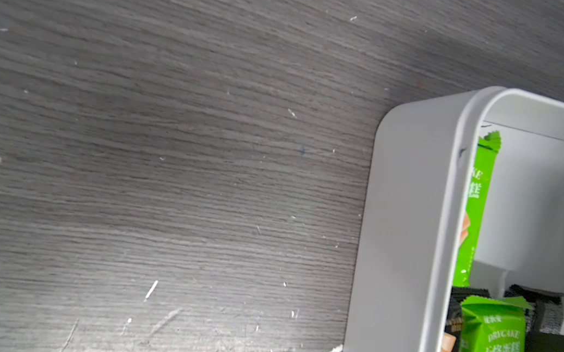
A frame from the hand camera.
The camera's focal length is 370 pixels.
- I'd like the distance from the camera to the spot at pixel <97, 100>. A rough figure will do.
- 15 centimeters
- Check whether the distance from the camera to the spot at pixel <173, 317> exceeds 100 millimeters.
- Yes
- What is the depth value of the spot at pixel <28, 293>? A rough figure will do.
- 13 centimeters
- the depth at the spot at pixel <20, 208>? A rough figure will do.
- 13 centimeters
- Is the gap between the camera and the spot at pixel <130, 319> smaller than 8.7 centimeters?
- No
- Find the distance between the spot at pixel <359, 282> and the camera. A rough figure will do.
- 21 centimeters
